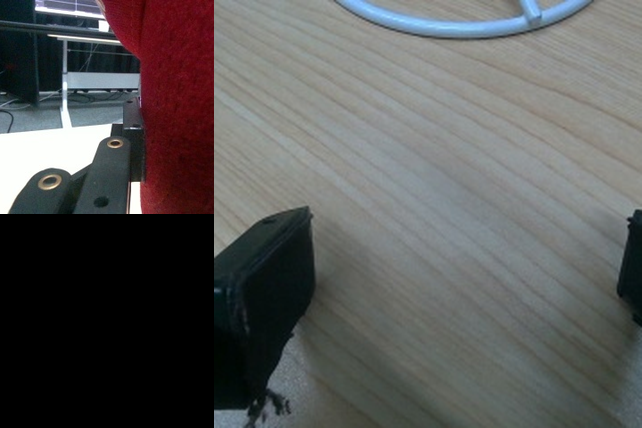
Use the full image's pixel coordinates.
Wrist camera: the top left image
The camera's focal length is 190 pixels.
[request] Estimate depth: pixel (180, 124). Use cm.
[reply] 6 centimeters.
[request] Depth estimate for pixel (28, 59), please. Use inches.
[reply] 59 inches.
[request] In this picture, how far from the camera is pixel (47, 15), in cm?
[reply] 145 centimeters.
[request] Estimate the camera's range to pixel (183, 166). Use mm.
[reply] 60 millimeters.
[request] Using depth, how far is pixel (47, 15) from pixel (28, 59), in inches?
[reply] 14 inches.
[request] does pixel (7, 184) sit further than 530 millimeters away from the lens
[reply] No.
